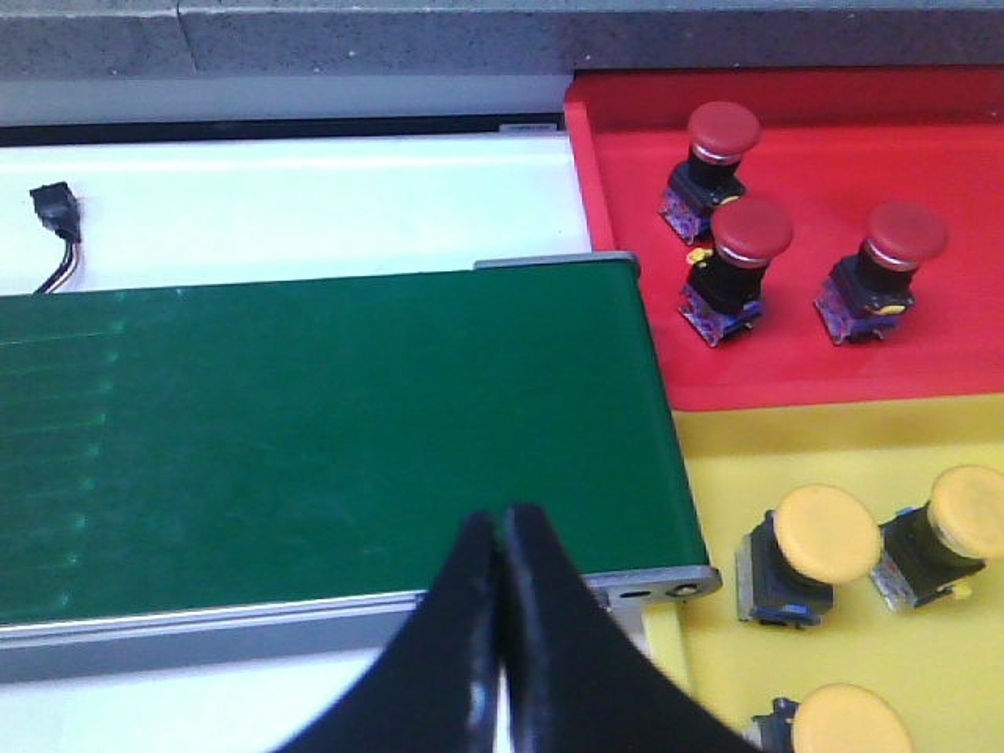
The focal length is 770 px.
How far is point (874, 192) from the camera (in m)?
0.49
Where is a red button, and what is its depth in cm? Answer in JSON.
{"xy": [723, 129], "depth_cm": 40.8}
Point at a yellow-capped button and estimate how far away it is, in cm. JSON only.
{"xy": [827, 534], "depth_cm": 28.4}
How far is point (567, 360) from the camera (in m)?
0.34
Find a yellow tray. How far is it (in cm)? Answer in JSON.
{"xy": [932, 659], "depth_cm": 33.2}
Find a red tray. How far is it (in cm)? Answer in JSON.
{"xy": [855, 137], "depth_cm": 52.1}
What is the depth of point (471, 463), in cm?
30.7
